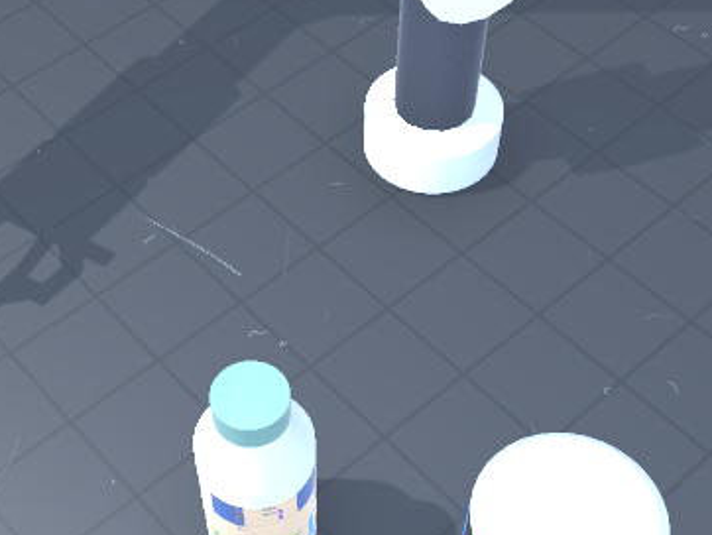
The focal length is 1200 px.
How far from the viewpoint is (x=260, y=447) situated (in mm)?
441

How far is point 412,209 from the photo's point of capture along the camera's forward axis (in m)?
0.64

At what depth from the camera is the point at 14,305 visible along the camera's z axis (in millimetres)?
596

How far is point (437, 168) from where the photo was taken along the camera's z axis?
62.6 cm

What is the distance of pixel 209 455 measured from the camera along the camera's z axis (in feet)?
1.48

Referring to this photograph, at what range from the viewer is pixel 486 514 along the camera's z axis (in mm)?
399

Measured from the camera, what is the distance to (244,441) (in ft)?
1.43

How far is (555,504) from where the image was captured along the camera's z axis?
40.2cm
